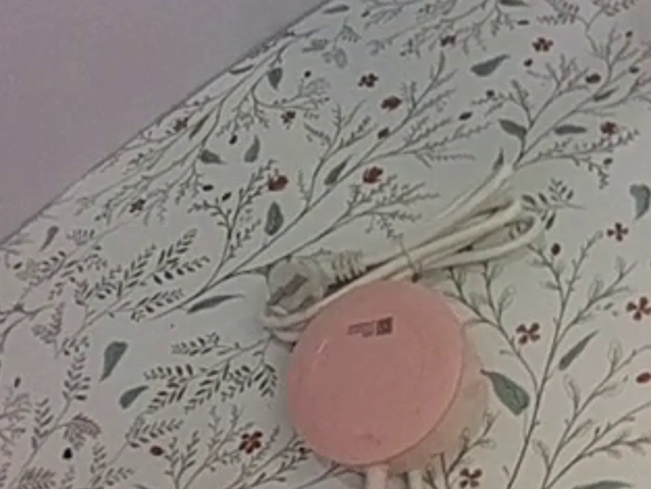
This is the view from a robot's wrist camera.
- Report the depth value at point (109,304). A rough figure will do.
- Somewhere near 0.51 m.
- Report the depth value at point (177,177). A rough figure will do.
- Somewhere near 0.57 m.
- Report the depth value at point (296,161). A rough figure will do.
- Somewhere near 0.53 m.
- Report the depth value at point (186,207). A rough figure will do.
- Somewhere near 0.54 m.
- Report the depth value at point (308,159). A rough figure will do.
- Somewhere near 0.53 m.
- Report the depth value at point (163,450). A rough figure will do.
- Somewhere near 0.41 m.
